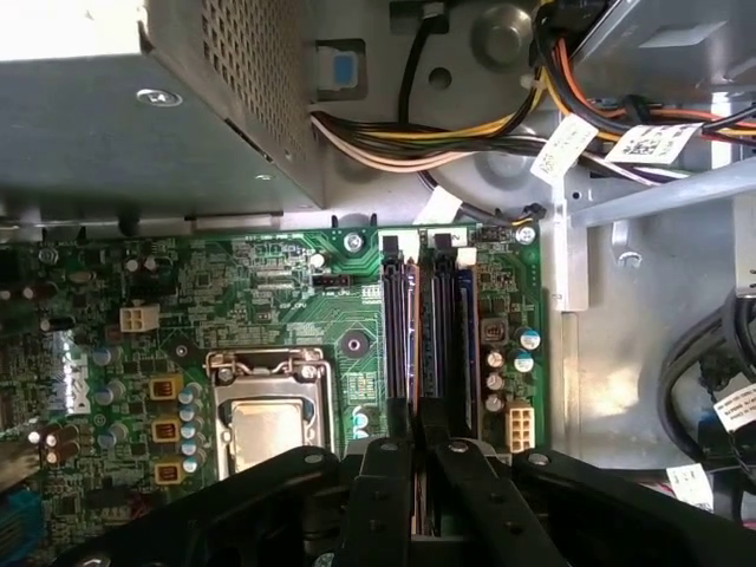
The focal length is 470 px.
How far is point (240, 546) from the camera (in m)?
0.092
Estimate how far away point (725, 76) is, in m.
0.170
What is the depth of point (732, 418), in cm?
17.5
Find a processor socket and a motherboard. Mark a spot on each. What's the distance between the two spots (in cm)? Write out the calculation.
Processor socket: at (274, 392), depth ≈ 19.7 cm
Motherboard: at (169, 363), depth ≈ 20.2 cm
Difference in the image plane ≈ 4.8 cm
Depth difference = 20.2 - 19.7 = 0.5 cm
Total distance = √(difference in the image plane² + depth difference²) = √(4.8² + 0.5²) = 4.8 cm
